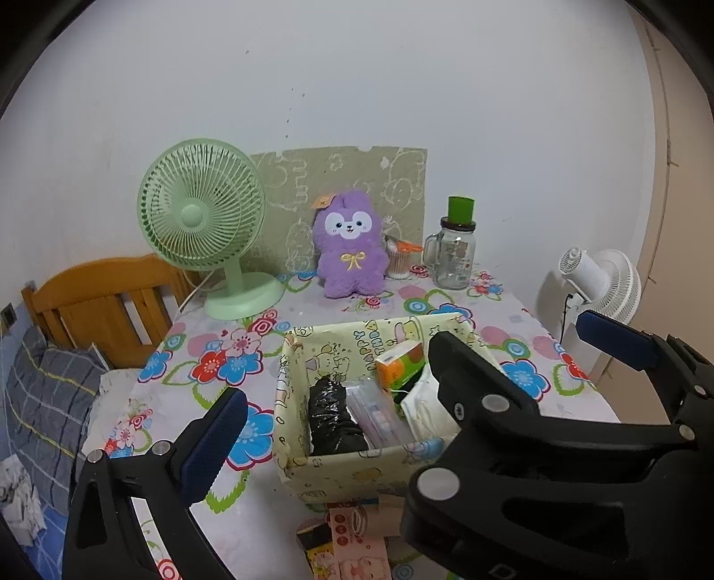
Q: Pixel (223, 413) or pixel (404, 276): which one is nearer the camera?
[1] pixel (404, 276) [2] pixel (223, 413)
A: 2
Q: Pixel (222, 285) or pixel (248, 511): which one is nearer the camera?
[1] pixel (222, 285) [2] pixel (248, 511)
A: 2
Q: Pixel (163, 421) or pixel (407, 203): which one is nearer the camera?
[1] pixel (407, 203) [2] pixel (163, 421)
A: 2
